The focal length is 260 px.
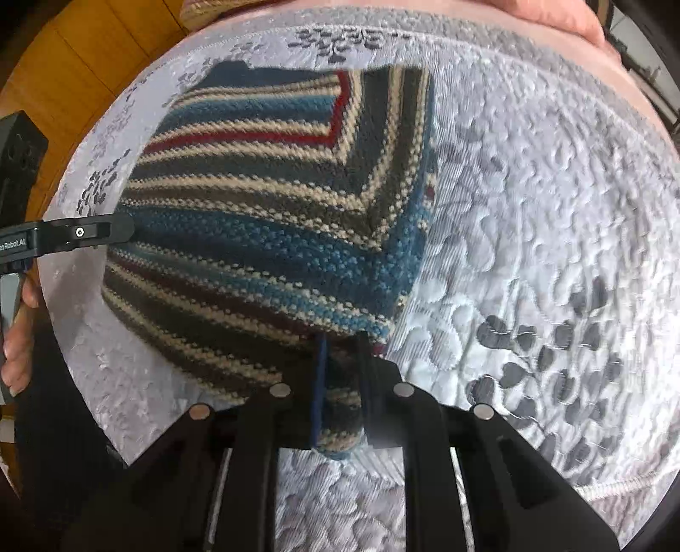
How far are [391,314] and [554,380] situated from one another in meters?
0.127

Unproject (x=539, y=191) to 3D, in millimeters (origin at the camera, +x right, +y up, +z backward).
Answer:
(148, 65, -145)

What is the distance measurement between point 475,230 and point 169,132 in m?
0.237

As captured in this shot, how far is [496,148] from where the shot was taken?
156 mm

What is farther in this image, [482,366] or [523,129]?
[523,129]

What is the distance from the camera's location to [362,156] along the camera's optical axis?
0.119 metres

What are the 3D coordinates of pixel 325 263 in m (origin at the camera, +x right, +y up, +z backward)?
(-0.007, 0.006, -0.110)

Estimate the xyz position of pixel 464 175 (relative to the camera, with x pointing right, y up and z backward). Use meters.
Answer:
(0.085, 0.071, -0.154)

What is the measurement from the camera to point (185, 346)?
0.379ft

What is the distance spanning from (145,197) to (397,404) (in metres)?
0.195

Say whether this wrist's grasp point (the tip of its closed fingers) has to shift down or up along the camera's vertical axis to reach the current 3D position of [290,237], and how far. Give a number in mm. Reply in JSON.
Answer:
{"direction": "up", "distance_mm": 54}

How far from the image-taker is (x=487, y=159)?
0.154 m

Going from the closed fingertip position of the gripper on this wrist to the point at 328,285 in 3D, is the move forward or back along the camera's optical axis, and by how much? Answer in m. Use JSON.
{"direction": "back", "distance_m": 0.020}

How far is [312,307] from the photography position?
10.7 centimetres

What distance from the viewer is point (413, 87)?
0.412ft

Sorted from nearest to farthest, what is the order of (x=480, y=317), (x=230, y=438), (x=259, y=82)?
(x=230, y=438)
(x=480, y=317)
(x=259, y=82)

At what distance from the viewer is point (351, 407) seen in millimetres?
100

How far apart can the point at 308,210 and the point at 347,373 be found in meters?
0.072

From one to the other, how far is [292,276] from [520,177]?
17.4cm

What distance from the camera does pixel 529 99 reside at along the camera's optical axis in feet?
0.559

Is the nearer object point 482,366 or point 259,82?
point 482,366

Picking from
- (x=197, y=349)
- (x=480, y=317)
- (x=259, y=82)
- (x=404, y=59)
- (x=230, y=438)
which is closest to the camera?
(x=230, y=438)

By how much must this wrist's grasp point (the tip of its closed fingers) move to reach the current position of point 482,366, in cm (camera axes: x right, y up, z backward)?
(8.1, -1.5, 0.0)

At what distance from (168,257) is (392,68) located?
0.188 metres

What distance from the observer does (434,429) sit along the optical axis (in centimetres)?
6.1

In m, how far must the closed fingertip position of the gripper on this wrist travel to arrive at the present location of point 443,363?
0.056
